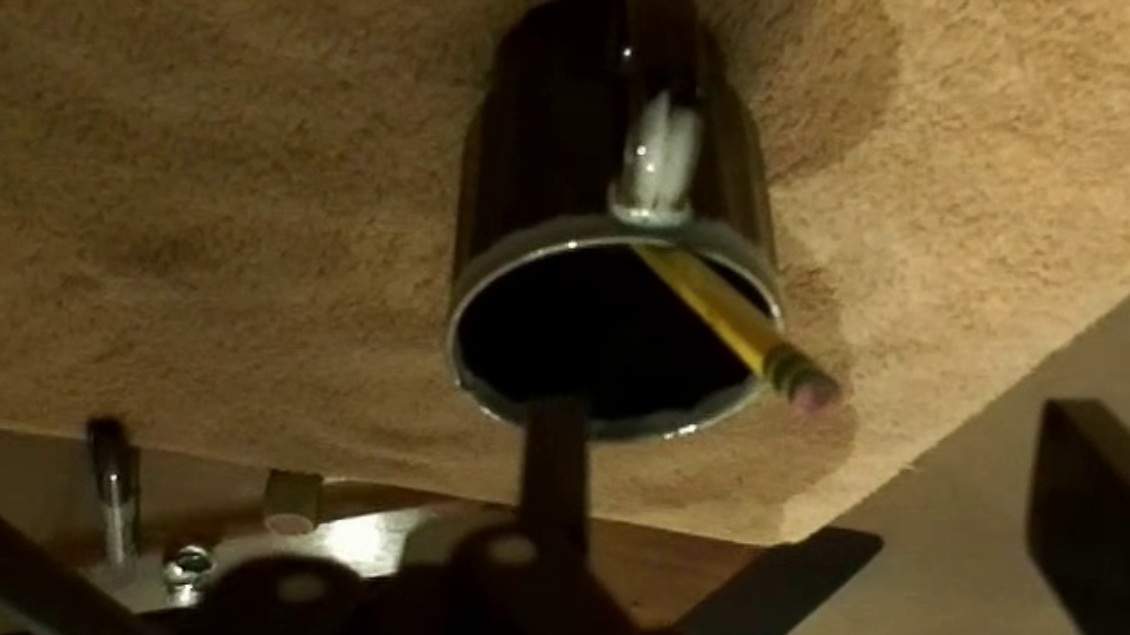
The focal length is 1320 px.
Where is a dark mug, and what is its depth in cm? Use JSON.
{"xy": [609, 159], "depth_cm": 26.1}
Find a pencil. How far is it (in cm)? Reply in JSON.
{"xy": [769, 357], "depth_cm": 25.8}
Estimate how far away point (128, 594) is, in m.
0.559
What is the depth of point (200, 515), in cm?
51.8
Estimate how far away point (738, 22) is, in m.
0.316
